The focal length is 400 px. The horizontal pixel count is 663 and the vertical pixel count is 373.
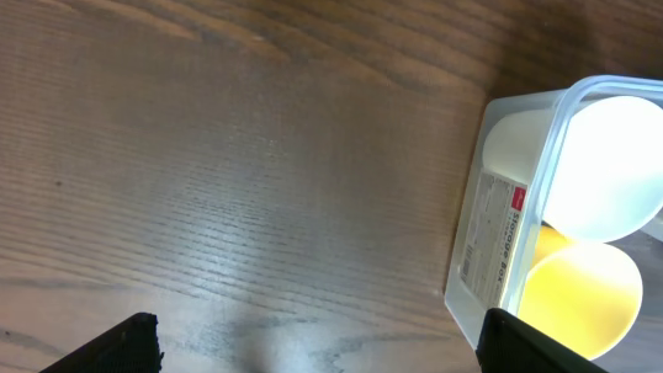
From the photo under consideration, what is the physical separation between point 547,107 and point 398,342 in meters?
0.21

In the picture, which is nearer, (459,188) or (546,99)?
(546,99)

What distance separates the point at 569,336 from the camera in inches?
9.87

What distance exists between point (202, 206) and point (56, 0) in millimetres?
157

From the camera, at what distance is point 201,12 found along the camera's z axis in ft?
0.82

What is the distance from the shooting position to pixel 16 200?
259mm

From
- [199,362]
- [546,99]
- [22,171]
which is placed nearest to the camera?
[546,99]

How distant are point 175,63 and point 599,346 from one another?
0.31 metres

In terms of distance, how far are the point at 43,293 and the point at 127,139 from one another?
131 millimetres

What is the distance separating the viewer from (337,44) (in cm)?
26.5

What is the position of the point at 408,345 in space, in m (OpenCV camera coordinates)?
(0.061, 0.128, 0.323)

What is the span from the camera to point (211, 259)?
0.939ft

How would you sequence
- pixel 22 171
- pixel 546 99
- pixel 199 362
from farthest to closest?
pixel 199 362 > pixel 22 171 > pixel 546 99

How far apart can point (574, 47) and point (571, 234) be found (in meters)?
0.15

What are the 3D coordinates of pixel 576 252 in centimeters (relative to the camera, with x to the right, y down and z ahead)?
(13.9, 3.8, 23.3)

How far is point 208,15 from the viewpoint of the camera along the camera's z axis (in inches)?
9.88

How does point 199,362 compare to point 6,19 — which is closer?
point 6,19

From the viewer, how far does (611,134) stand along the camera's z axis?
210mm

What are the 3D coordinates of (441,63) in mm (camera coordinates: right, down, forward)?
(75, -84, 277)

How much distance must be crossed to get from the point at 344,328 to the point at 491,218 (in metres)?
0.14

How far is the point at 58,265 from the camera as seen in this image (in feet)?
0.89

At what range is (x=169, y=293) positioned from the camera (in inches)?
11.32
